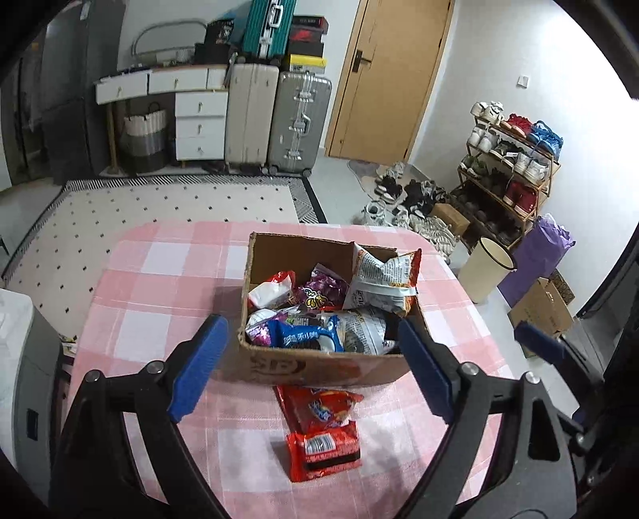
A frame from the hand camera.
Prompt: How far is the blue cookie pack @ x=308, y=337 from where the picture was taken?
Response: Somewhere near 0.230 m.

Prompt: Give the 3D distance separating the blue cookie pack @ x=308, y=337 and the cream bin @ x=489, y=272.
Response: Around 1.131 m, point to point.

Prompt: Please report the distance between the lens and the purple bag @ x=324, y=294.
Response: The camera is 0.309 m from the purple bag @ x=324, y=294.

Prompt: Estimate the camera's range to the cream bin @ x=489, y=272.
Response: The cream bin @ x=489, y=272 sits about 0.959 m away.

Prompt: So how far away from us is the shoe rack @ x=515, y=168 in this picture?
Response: The camera is 1.037 m from the shoe rack @ x=515, y=168.

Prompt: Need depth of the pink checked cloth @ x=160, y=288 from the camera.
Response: The camera is 0.314 m from the pink checked cloth @ x=160, y=288.

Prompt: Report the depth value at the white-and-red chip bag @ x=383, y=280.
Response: 0.247 m or so.

